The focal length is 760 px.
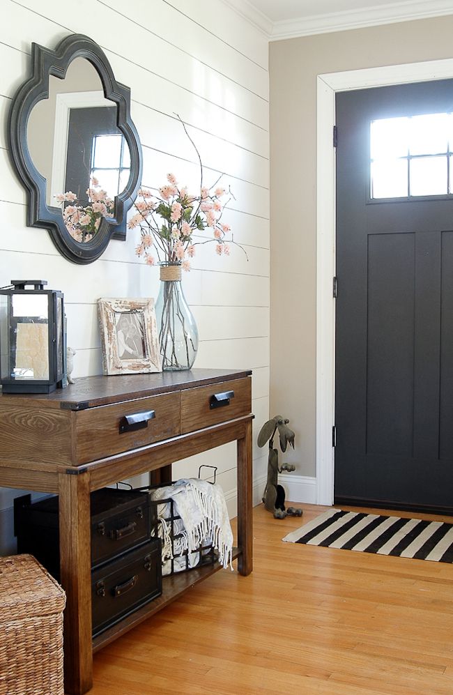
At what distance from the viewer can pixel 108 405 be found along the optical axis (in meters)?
2.01

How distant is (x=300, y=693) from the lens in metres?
2.00

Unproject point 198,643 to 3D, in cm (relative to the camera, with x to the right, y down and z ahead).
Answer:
(-8, 90, 231)

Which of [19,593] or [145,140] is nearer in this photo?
[19,593]

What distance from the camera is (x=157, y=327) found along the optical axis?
2783 millimetres

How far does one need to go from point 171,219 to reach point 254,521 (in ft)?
5.33

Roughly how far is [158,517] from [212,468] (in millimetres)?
1009

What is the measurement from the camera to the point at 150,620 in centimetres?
249

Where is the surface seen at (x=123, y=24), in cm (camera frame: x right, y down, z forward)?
(-38, -119, 280)

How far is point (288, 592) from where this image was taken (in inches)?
108

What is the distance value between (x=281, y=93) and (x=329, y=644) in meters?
2.88

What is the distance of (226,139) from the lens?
144 inches

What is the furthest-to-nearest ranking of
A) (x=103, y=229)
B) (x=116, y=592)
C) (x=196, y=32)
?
(x=196, y=32) > (x=103, y=229) > (x=116, y=592)

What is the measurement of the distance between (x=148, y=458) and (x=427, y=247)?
215 cm

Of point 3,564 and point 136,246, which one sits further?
point 136,246

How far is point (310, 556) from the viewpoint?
10.3 feet

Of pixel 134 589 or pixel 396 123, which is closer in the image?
pixel 134 589

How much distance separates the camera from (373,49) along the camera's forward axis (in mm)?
3877

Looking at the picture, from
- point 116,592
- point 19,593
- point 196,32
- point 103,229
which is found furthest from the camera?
point 196,32

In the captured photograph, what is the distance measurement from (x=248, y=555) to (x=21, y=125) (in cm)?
173

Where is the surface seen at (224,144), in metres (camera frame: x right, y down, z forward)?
(-0.01, -0.97, 3.63)

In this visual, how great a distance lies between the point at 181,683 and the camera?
206 cm

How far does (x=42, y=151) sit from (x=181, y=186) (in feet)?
3.15
